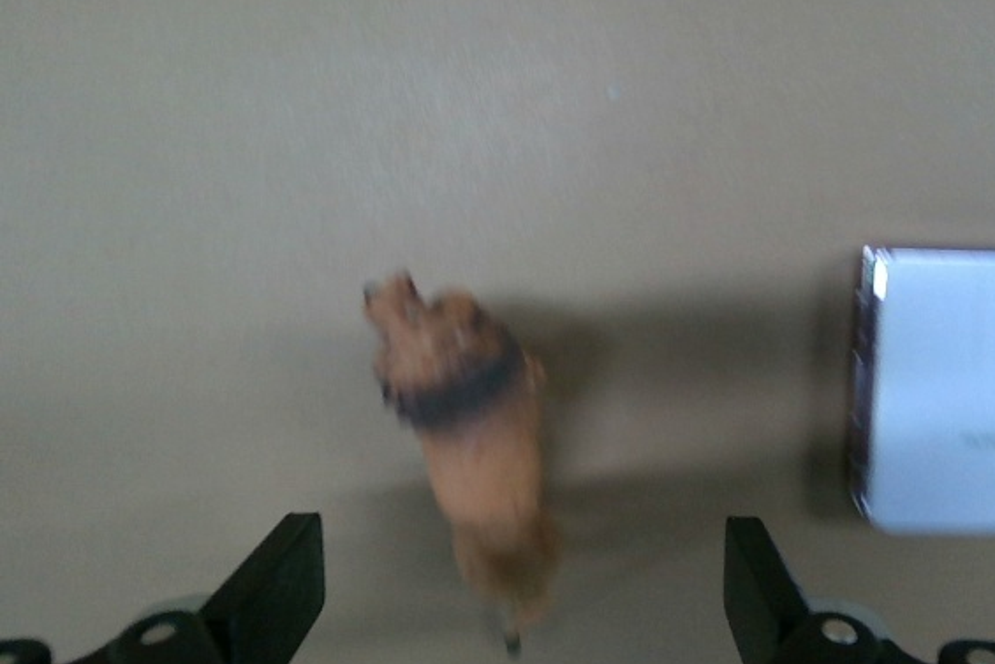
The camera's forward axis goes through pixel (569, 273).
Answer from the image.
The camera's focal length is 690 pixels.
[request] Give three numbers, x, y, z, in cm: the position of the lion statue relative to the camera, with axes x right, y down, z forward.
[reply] (-2.5, 4.4, 16.8)
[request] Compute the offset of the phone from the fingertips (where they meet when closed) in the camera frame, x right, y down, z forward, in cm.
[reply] (14.1, -2.7, 4.4)
